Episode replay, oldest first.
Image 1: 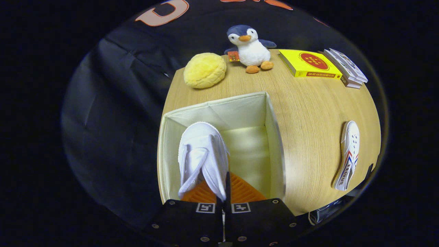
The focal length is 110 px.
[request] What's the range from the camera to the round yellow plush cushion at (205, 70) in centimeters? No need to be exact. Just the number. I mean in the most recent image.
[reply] 32
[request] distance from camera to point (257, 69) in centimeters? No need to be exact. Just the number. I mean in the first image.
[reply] 34
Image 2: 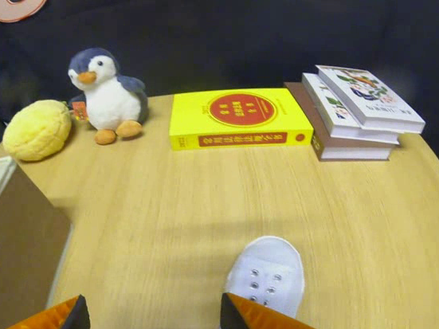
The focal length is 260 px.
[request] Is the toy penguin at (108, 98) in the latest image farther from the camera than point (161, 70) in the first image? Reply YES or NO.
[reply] NO
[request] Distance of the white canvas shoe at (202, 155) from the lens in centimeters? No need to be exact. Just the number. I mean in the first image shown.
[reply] 12
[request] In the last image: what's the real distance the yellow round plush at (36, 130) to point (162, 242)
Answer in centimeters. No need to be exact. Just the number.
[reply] 38
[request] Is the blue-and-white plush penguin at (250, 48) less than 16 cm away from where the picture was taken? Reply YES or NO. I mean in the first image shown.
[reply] NO
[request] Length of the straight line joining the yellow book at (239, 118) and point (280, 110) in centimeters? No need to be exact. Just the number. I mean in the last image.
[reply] 9
